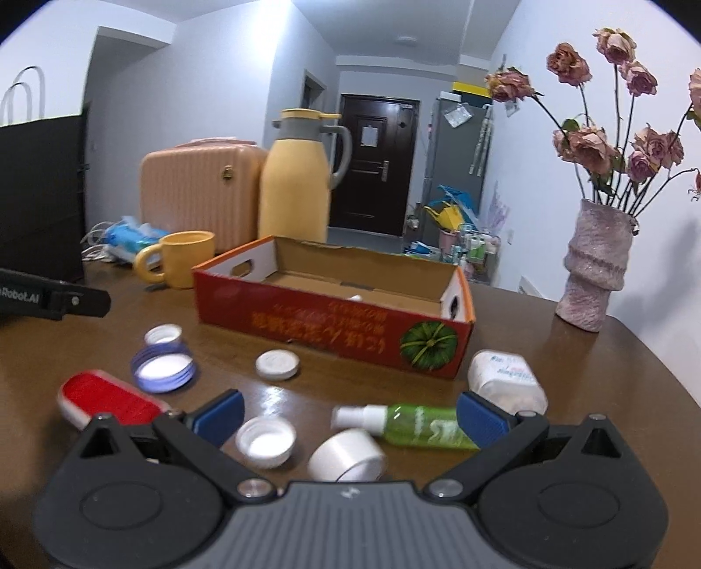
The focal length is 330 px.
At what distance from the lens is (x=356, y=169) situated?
177.95 inches

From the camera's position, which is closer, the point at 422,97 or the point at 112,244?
the point at 112,244

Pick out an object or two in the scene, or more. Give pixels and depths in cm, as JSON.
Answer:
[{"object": "white tape roll", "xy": [346, 455], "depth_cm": 18.5}, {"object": "cap", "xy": [265, 445], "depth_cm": 21.7}, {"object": "blue-rimmed lid", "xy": [162, 366], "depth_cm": 29.8}, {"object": "green spray bottle", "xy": [407, 426], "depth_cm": 23.9}, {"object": "red cardboard box", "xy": [333, 326], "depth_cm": 34.7}]

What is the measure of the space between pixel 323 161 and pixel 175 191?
32.7cm

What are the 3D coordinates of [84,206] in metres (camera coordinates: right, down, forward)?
(-3.620, -1.494, 3.112)

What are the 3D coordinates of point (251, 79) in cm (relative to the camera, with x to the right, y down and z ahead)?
(-91.6, -215.6, 228.7)

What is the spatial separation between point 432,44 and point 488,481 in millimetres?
4414

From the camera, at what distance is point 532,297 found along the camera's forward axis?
0.655 m

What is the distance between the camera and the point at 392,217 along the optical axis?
15.405 feet

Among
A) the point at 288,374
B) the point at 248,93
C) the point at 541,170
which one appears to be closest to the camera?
the point at 288,374

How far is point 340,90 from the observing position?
159.66 inches

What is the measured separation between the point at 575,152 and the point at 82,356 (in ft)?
2.313

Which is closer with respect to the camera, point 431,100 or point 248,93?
point 248,93

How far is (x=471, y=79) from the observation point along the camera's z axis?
2.793 m

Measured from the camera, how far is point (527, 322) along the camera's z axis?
517 millimetres

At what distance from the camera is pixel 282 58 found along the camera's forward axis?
7.657ft

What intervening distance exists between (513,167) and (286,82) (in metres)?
2.334

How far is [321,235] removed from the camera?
63.7 centimetres
